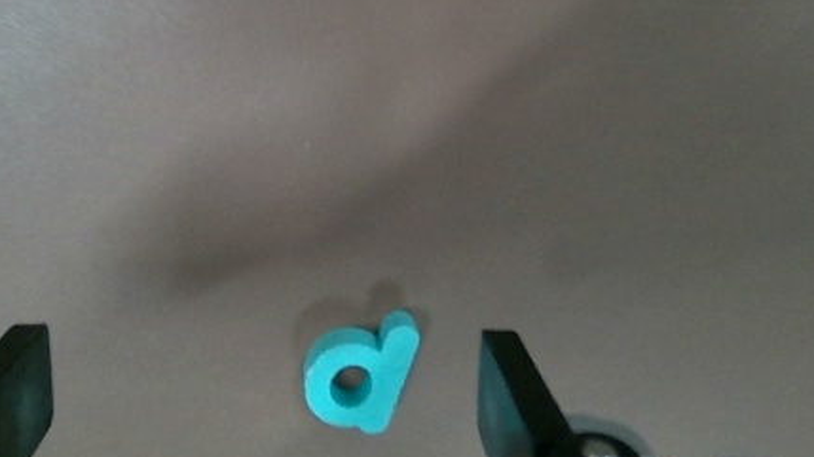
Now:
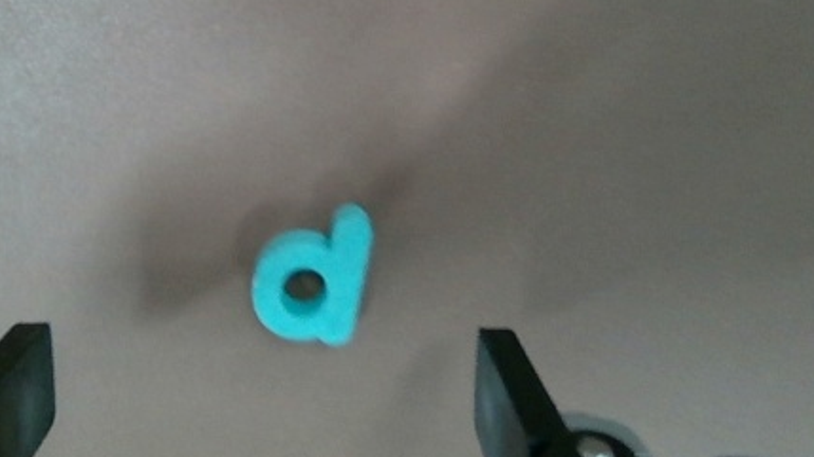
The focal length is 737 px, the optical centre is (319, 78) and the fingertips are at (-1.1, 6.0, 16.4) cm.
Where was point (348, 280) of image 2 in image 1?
[393, 377]
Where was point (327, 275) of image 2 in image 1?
[374, 373]
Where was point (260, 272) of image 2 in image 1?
[314, 365]
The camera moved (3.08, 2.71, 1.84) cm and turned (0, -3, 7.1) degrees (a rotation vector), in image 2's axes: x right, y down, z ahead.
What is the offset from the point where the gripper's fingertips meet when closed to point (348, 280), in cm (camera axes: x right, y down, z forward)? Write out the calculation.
Same point in image 1: (393, 377)
Lens distortion: small
Corrected for the turn = (393, 377) rotated by (0, 3, -7.1) degrees = (469, 365)
Shift in x = 469 - 348 = 121 px
Pixels from centre = 469 - 319 = 150 px
Depth = (focal length * move right - pixels from centre * move ahead) / shift = (737 * 3.08 - 150 * 1.84) / 121 = (2269.96 - 276) / 121 = 1993.96 / 121 = 16.5 cm
Right of the camera = (x - centre x) * depth / focal length = (348 - 319) * 16.5 / 737 = 0.6 cm
Down from the camera = (y - centre y) * depth / focal length = (280 - 78) * 16.5 / 737 = 4.5 cm
Offset = (right, down, depth) - fingertips = (0.6, 4.5, 16.5) - (-1.1, 6.0, 16.4) = (1.7, -1.5, 0.1) cm
Between the fingers? maybe
